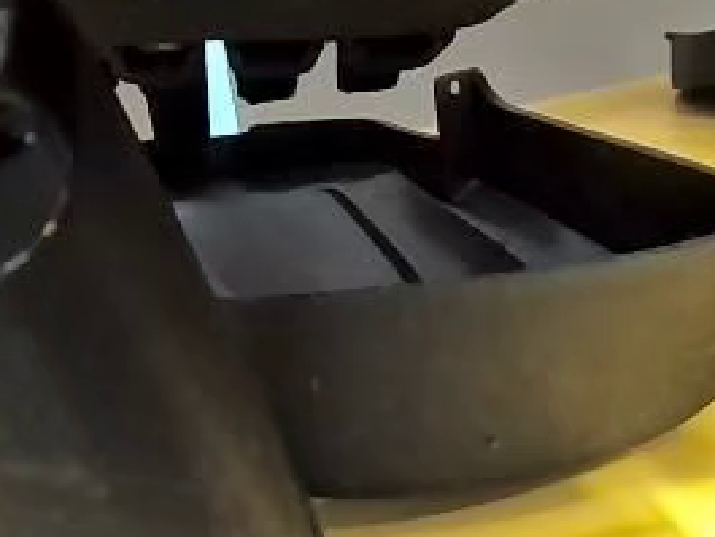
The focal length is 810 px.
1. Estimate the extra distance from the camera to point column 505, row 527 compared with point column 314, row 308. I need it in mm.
Just about 35 mm.
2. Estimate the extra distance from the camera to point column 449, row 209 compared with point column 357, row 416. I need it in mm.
Just about 97 mm.
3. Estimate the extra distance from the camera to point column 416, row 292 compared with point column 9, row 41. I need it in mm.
Just about 45 mm.
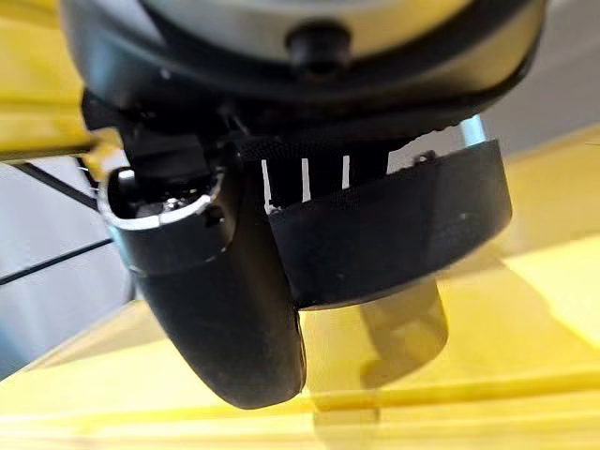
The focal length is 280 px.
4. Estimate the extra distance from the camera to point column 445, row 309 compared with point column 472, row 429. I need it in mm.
Just about 27 mm.
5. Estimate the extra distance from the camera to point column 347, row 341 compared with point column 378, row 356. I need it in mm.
Just about 23 mm.
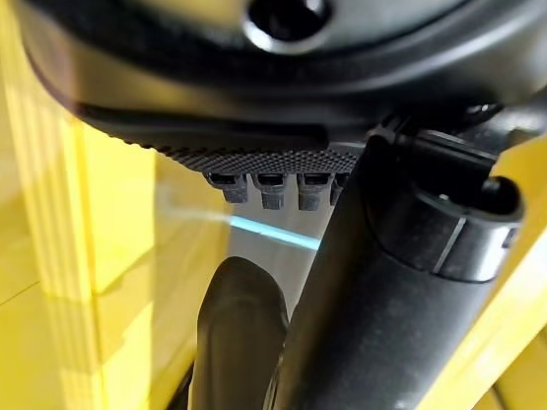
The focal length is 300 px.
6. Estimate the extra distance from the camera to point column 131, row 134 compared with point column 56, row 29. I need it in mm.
Just about 21 mm.
